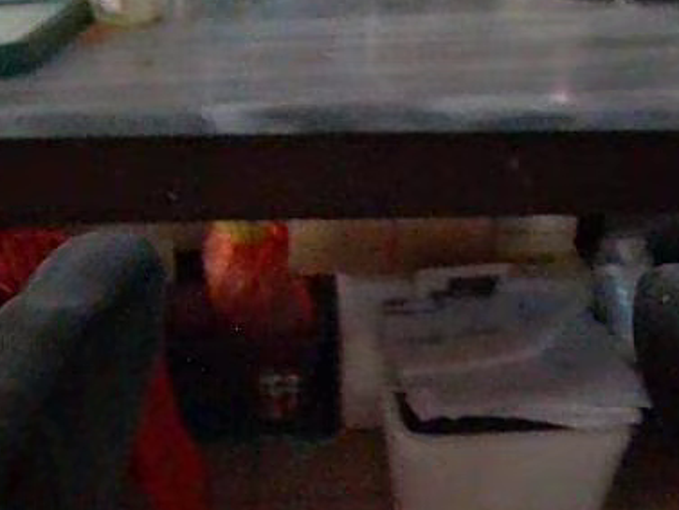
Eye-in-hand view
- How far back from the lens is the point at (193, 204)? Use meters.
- 0.483 m
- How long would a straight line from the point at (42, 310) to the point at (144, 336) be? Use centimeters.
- 1.8 cm
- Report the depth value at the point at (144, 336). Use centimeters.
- 9.3 cm
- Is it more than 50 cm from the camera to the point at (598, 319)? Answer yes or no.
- yes
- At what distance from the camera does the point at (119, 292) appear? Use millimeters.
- 84 mm
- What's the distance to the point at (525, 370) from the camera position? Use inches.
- 37.5 in
